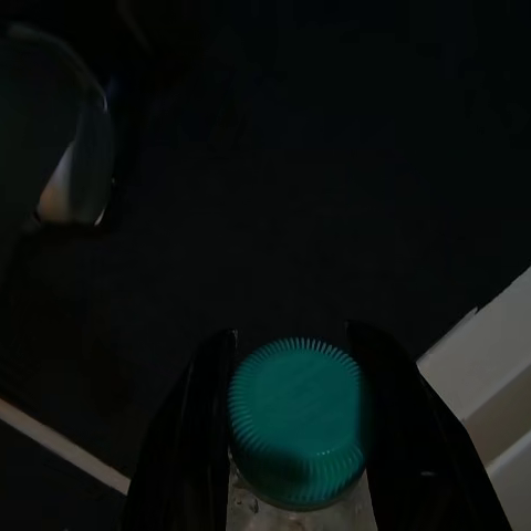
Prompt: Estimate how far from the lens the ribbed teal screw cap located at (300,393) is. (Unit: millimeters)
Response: Around 82 millimeters.

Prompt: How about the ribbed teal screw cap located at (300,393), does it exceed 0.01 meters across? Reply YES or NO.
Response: YES

